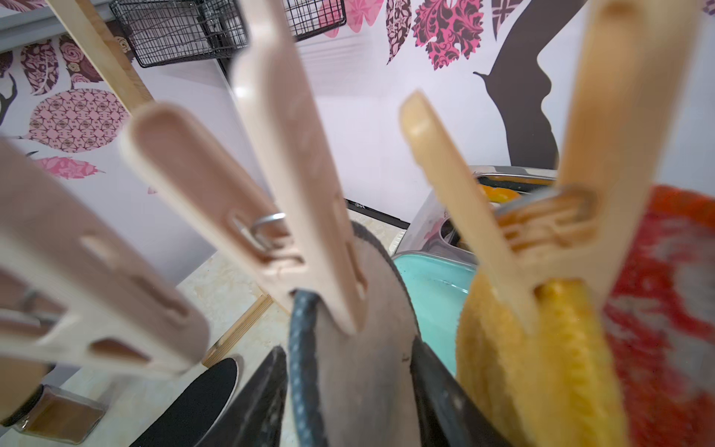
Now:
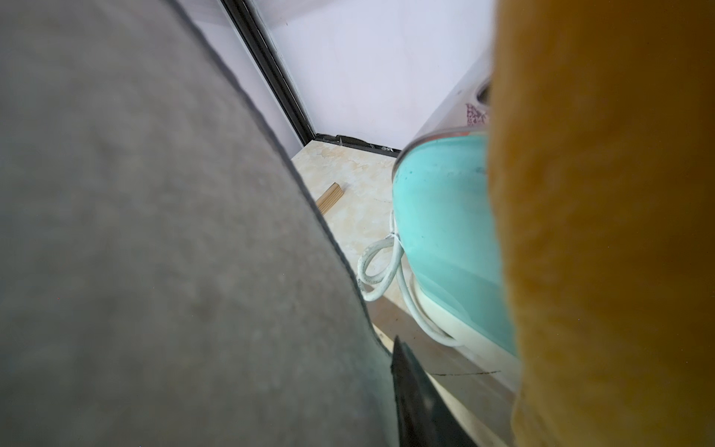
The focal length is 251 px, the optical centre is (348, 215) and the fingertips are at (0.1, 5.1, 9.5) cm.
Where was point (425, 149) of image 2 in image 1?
[413, 259]
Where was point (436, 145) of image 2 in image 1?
[419, 258]
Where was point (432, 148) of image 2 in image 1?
[417, 260]
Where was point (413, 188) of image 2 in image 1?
[408, 281]
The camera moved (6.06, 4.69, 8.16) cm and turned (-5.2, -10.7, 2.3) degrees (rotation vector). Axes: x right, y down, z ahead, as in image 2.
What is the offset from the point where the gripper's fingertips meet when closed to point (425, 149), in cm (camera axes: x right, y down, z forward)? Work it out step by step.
In image 1: (413, 259)
Lens distortion: small, but non-square pixels can throw off triangulation
Depth ≈ 12.9 cm
Right of the camera ≈ 3.9 cm
Down from the camera ≈ -3.2 cm
From the fingertips = (right, down, depth) − fingertips = (3.9, -3.2, 12.9) − (0.1, 5.1, 9.5) = (3.8, -8.3, 3.4) cm
Between the fingers? no
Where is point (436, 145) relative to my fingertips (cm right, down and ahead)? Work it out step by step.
In image 1: (419, 258)
Lens distortion: small, but non-square pixels can throw off triangulation
Depth ≈ 12.3 cm
Right of the camera ≈ 4.3 cm
Down from the camera ≈ -3.2 cm
From the fingertips = (right, down, depth) − fingertips = (4.3, -3.2, 12.3) − (0.1, 5.1, 9.5) = (4.2, -8.3, 2.8) cm
Between the fingers? no
